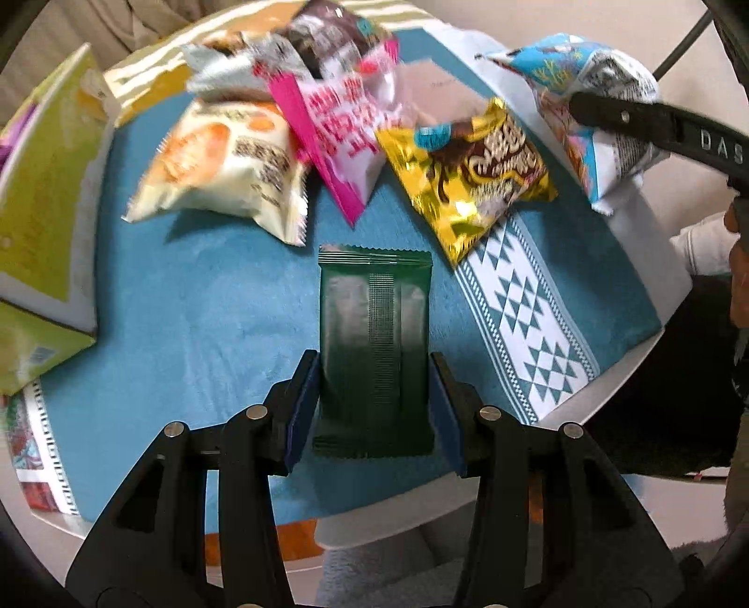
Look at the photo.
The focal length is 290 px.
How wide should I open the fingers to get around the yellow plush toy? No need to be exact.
Not visible
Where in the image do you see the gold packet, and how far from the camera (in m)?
column 473, row 173, 0.15 m
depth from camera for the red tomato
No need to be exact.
Not found
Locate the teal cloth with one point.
column 197, row 300
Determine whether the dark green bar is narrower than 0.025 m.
No
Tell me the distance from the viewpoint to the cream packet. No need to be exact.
0.13 m
